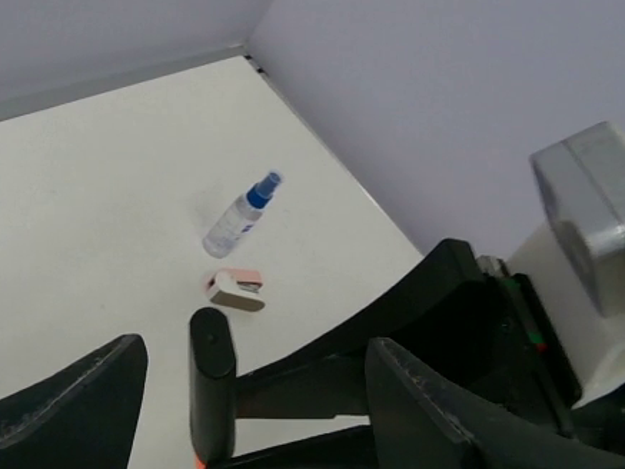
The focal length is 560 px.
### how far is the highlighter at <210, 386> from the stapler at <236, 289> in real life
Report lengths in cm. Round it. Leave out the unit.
43

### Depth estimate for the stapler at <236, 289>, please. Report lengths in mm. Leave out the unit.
579

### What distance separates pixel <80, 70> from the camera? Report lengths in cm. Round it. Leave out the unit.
65

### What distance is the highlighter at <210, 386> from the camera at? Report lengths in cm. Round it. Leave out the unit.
16

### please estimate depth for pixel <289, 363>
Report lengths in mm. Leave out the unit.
209

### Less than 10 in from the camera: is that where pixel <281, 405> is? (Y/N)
Y

